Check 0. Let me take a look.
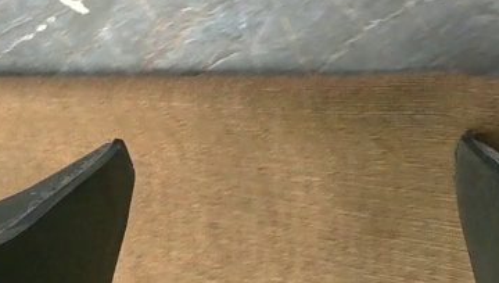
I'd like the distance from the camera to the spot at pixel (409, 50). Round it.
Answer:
0.15 meters
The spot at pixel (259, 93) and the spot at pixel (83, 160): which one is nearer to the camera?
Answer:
The spot at pixel (83, 160)
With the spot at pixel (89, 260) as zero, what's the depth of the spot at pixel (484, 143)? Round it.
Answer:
0.02 meters
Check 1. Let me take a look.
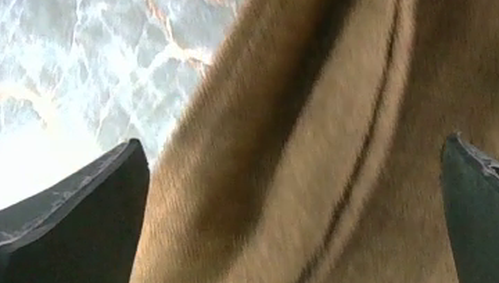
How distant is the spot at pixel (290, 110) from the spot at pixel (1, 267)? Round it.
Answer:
0.12 meters
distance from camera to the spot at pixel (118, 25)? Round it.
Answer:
0.23 meters
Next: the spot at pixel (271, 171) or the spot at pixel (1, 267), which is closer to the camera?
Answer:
The spot at pixel (1, 267)
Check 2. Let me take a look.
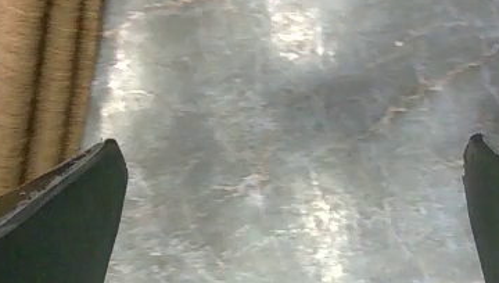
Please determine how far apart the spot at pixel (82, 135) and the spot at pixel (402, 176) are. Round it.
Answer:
0.11 meters
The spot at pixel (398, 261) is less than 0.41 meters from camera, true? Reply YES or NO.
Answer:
YES
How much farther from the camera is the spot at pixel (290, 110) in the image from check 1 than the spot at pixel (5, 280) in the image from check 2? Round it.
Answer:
0.09 meters
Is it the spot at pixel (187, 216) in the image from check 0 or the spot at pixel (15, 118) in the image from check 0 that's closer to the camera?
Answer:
The spot at pixel (187, 216) in the image from check 0
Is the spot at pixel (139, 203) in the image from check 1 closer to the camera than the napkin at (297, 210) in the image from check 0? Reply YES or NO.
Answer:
YES
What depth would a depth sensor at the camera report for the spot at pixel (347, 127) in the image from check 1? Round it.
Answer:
0.18 meters
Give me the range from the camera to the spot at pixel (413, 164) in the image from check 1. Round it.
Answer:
0.17 meters
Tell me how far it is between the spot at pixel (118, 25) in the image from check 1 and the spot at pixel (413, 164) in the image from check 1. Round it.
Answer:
0.13 meters
